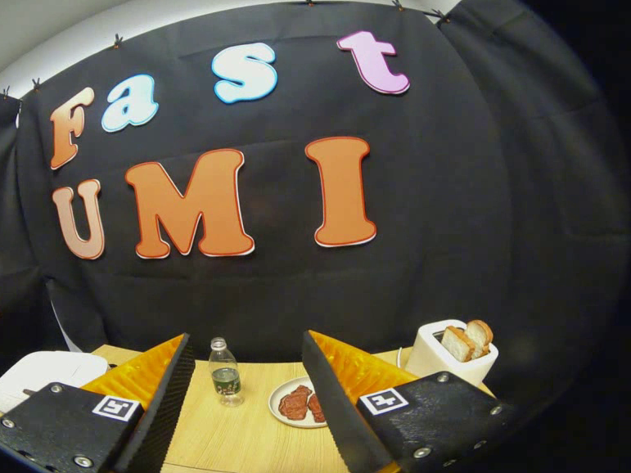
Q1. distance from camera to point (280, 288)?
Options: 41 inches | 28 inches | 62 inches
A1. 28 inches

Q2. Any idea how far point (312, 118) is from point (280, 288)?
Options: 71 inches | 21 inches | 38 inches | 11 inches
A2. 21 inches

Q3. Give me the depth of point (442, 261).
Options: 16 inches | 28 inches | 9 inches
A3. 28 inches

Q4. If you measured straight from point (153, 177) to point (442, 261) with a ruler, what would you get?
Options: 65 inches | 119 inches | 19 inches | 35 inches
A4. 35 inches

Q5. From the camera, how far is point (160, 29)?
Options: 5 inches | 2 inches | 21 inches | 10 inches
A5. 21 inches

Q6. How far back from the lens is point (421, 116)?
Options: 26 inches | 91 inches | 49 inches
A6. 26 inches

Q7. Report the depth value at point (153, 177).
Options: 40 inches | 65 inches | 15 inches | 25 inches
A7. 25 inches

